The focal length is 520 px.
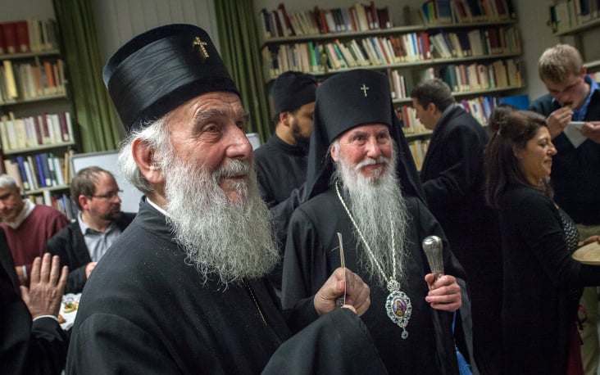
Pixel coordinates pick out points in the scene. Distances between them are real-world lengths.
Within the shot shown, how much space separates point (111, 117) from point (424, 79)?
3.85 meters

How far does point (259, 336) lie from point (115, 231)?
2.62 m

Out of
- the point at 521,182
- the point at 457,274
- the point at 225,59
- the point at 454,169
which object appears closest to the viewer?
the point at 457,274

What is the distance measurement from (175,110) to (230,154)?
0.17 metres

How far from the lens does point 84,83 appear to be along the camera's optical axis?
5805mm

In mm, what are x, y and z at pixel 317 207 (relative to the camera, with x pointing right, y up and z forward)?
(73, -83, 2162)

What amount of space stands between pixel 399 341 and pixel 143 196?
1.06m

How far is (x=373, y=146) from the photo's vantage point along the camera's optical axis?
2.17 metres

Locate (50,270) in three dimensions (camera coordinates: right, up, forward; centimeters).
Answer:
(-93, -31, 194)

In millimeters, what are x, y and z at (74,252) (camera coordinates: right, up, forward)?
(-1522, -439, 3510)

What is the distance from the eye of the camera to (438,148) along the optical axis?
365cm

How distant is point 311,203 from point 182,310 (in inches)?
45.8

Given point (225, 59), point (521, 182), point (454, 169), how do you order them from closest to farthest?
1. point (521, 182)
2. point (454, 169)
3. point (225, 59)

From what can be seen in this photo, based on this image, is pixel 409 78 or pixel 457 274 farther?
pixel 409 78

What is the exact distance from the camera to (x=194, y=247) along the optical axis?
3.94 feet

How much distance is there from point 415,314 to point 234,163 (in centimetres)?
104

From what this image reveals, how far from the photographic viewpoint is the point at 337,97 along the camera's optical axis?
2.28m

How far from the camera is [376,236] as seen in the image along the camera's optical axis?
214 centimetres

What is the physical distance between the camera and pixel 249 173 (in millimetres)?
1312

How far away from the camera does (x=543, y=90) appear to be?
675 cm

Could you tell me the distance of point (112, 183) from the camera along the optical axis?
358cm

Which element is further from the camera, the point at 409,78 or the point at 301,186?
the point at 409,78

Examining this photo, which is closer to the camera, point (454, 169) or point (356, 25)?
point (454, 169)
